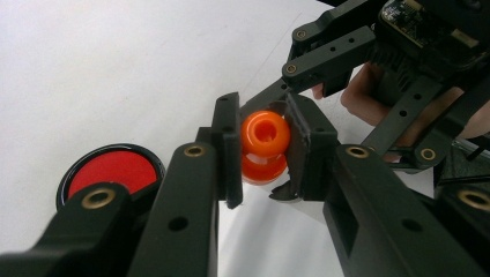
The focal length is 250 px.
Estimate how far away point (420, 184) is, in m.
0.23
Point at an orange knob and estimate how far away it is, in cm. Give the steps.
Pixel: (266, 135)
Endpoints: (265, 111), (265, 182)
Size in the image = 182 - 111 = 71 px
Real size: about 3.0 cm
Distance from the camera = focal length * real size / size in the image = 250 * 3.0 / 71 = 10.6 cm
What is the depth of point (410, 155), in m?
0.11
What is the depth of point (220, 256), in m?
0.17
